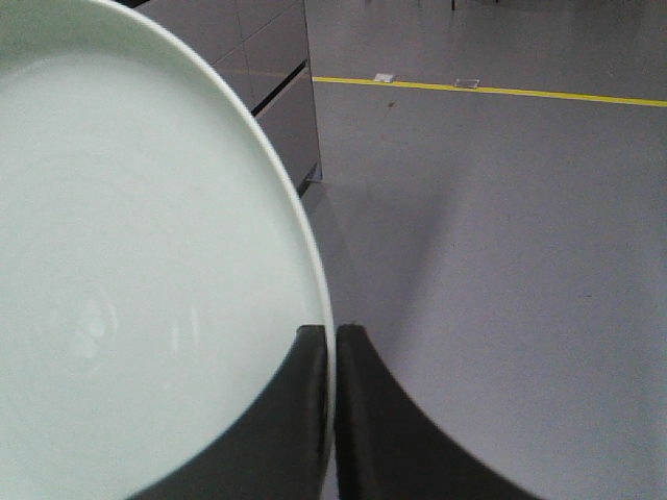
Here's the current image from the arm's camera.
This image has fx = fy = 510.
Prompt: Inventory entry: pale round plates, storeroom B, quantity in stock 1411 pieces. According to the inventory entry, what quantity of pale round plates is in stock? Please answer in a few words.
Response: 1411 pieces

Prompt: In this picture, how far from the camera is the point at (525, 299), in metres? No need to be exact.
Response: 1.5m

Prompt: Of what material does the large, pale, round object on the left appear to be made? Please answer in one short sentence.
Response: It appears to be made of a smooth, hard material such as plastic or ceramic.

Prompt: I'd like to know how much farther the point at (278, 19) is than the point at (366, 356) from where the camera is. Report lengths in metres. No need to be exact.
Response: 1.4m

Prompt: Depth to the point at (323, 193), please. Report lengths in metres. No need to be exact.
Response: 2.0m

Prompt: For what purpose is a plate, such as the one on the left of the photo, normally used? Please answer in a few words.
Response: Serving or holding food

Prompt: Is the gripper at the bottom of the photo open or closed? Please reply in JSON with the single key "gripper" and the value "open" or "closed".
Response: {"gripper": "closed"}

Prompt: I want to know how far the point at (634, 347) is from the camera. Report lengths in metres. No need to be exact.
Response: 1.3m

